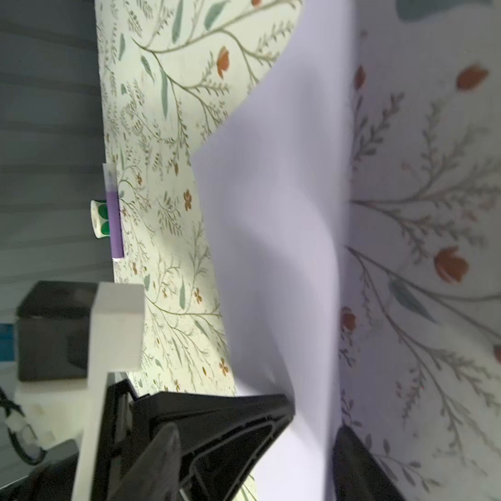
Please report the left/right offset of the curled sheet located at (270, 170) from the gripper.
Right 0.5 cm.
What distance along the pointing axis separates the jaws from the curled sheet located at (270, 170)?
11.9 cm.
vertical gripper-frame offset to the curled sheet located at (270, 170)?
Up 5.4 cm.
